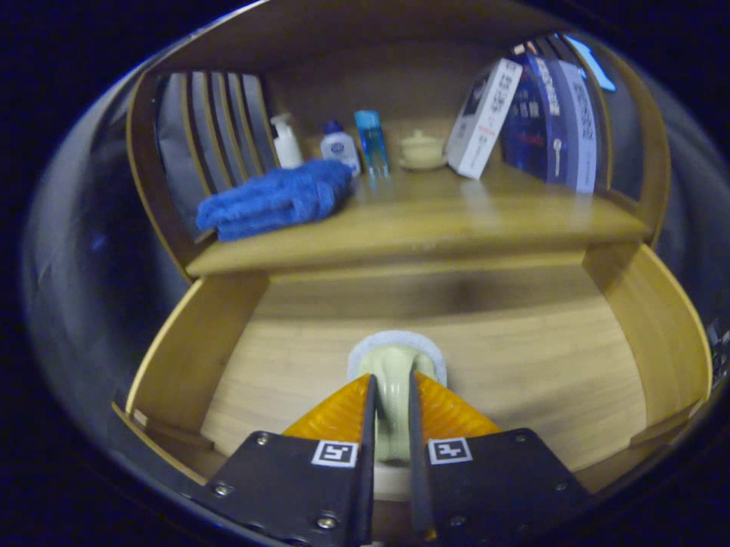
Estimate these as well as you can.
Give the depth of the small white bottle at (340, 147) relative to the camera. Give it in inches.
The small white bottle at (340, 147) sits 15.3 in from the camera.
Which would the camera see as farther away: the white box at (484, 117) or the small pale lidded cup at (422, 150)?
As for the white box at (484, 117) and the small pale lidded cup at (422, 150), the farther away is the small pale lidded cup.
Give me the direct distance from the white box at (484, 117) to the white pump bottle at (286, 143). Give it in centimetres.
The distance of the white box at (484, 117) from the white pump bottle at (286, 143) is about 33.4 cm.
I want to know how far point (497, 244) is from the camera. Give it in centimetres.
The camera sees point (497, 244) at a depth of 17.7 cm.
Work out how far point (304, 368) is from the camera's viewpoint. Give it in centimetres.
Seen from the camera, point (304, 368) lies at a depth of 23.5 cm.
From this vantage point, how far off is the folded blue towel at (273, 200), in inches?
The camera sees the folded blue towel at (273, 200) at a depth of 9.1 in.
